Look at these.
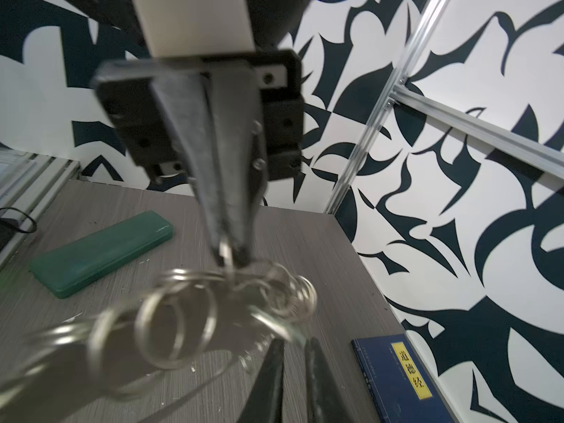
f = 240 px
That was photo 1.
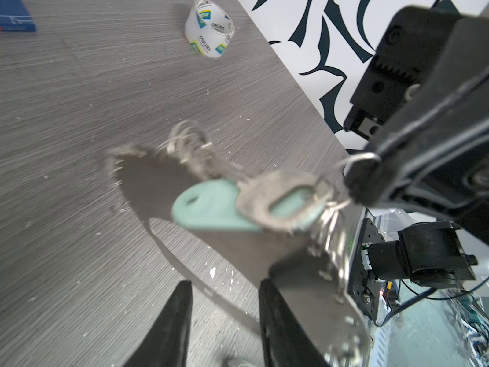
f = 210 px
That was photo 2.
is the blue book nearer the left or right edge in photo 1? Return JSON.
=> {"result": "right"}
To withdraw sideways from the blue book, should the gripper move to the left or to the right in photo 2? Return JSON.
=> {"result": "right"}
